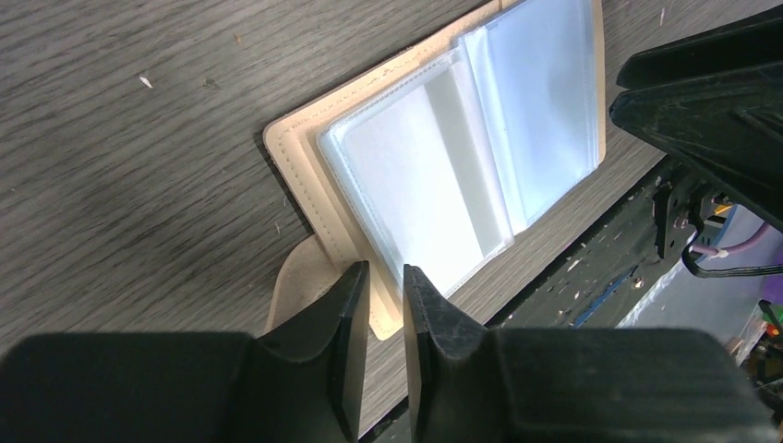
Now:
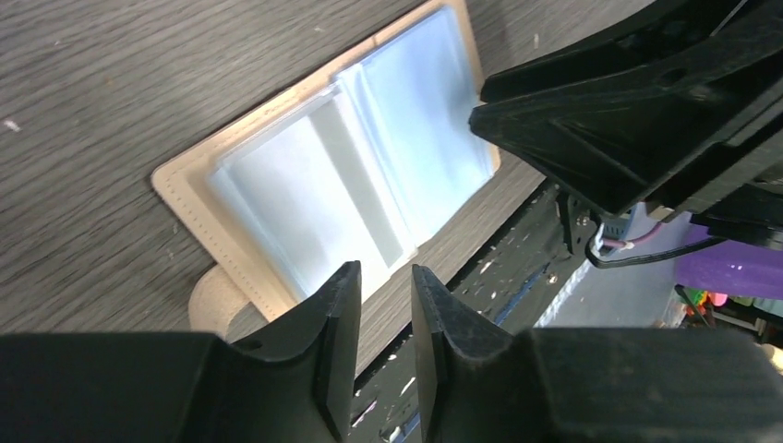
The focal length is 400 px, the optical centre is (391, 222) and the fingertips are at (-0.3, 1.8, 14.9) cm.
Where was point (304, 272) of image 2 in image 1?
[399, 253]
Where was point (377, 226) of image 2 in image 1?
[478, 211]
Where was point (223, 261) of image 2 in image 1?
[321, 232]
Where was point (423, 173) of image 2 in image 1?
[529, 157]
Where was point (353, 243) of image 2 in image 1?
[451, 227]
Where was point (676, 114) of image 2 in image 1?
out of view
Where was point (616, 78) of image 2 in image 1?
out of view
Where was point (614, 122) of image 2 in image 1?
out of view
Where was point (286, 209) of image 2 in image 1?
[391, 185]
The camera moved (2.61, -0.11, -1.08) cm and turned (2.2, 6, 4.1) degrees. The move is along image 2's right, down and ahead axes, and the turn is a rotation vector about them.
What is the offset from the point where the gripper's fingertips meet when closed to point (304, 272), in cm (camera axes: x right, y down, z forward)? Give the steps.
In image 1: (399, 253)
Lens distortion: small
With the camera's turn undone = (399, 253) rotated by (-2.2, -6, -4.1) degrees = (360, 269)
Disparity in x = 360 − 304 = 56 px
Pixels from centre = 360 − 391 = -31 px
Depth = (focal length × move right − pixels from centre × move ahead) ÷ disparity = (400 × 2.61 − (-31) × (-1.08)) ÷ 56 = (1044 − 33.48) ÷ 56 = 1010.52 ÷ 56 = 18.0 cm
Right of the camera = (x − centre x) × depth ÷ focal length = (304 − 391) × 18.0 ÷ 400 = -3.9 cm
Down from the camera = (y − centre y) × depth ÷ focal length = (272 − 222) × 18.0 ÷ 400 = 2.2 cm
From the fingertips = (right, down, depth) − fingertips = (-3.9, 2.2, 18.0) − (-0.3, 1.8, 14.9) = (-3.6, 0.4, 3.1) cm
Would closing now pinch that exact spot? no
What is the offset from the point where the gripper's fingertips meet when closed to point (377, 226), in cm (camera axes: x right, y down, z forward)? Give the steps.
In image 1: (478, 211)
Lens distortion: small
With the camera's turn undone = (478, 211) rotated by (-2.2, -6, -4.1) degrees = (435, 222)
Disparity in x = 435 − 377 = 58 px
Pixels from centre = 435 − 391 = 44 px
Depth = (focal length × move right − pixels from centre × move ahead) ÷ disparity = (400 × 2.61 − 44 × (-1.08)) ÷ 58 = (1044 − (-47.52)) ÷ 58 = 1091.52 ÷ 58 = 18.8 cm
Right of the camera = (x − centre x) × depth ÷ focal length = (377 − 391) × 18.8 ÷ 400 = -0.7 cm
Down from the camera = (y − centre y) × depth ÷ focal length = (226 − 222) × 18.8 ÷ 400 = 0.2 cm
From the fingertips = (right, down, depth) − fingertips = (-0.7, 0.2, 18.8) − (-0.3, 1.8, 14.9) = (-0.4, -1.6, 3.9) cm
Would closing now pinch that exact spot? no
